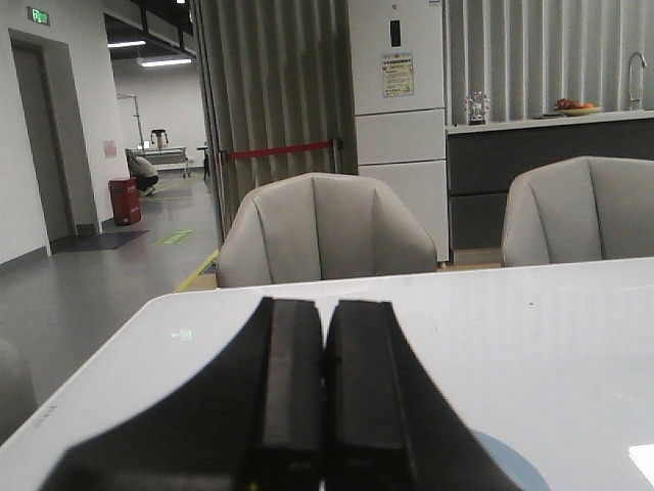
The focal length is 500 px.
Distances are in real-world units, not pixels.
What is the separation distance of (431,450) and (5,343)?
2.812 feet

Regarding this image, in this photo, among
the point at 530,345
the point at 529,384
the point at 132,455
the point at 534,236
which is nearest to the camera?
the point at 132,455

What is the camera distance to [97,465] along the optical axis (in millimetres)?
60

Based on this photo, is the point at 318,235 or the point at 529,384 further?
the point at 318,235

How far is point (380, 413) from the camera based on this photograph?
7.7 cm

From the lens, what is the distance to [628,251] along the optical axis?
1056 millimetres

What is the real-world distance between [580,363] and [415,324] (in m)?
0.217

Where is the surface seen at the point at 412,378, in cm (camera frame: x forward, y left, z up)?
(8.6, -1.5, -2.7)

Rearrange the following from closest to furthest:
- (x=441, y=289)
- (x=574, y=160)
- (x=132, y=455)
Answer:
1. (x=132, y=455)
2. (x=441, y=289)
3. (x=574, y=160)

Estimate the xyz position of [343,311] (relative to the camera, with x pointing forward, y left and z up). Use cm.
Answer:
(10.6, -0.3, -1.9)

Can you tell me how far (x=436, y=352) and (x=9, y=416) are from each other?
57.9cm

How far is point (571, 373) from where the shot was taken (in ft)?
1.784

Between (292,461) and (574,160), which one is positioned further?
(574,160)

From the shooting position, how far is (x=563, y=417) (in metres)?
0.467

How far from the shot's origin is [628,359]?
56.7 centimetres

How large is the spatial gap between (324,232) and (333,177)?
14.2 cm

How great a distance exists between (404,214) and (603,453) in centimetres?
76.8

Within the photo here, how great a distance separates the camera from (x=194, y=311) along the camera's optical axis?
83.5 cm

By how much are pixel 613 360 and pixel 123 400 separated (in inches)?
21.72

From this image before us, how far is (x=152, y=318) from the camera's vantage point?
0.818m

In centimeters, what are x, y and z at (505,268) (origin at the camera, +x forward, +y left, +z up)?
(94.2, -33.2, -8.5)

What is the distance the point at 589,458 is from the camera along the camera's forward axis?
1.342 feet

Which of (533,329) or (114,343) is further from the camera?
(114,343)
